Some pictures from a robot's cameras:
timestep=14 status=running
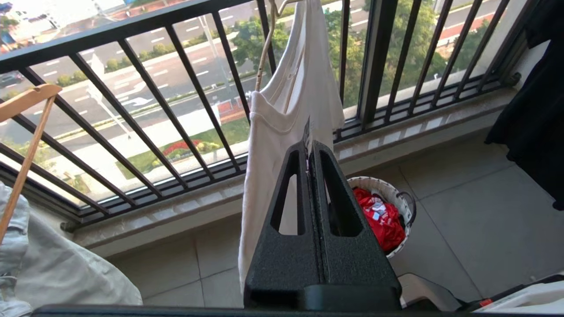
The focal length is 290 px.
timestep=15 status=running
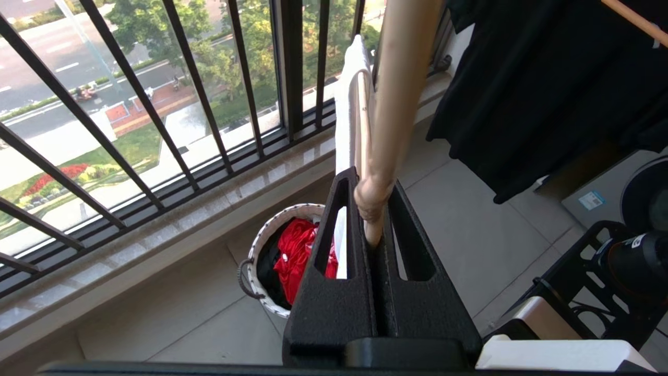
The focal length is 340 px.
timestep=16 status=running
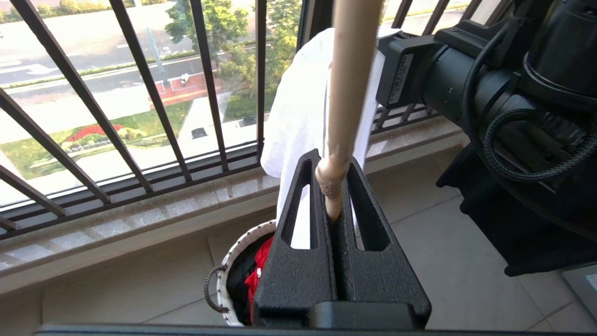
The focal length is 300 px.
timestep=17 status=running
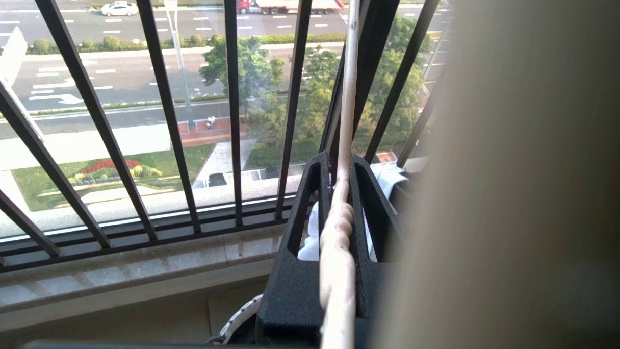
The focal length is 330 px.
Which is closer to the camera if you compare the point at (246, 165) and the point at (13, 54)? the point at (13, 54)
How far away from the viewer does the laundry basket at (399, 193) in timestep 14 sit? 4.0 feet
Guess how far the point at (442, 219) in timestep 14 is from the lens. 4.9 feet
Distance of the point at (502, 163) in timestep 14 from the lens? 5.2 feet
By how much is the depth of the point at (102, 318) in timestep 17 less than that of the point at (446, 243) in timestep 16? 1.2 feet
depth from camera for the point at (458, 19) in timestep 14 3.5 feet
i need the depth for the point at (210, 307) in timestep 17 3.9 feet
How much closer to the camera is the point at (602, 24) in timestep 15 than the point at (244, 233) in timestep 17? 1.6 feet
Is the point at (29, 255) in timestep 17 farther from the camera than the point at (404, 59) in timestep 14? no
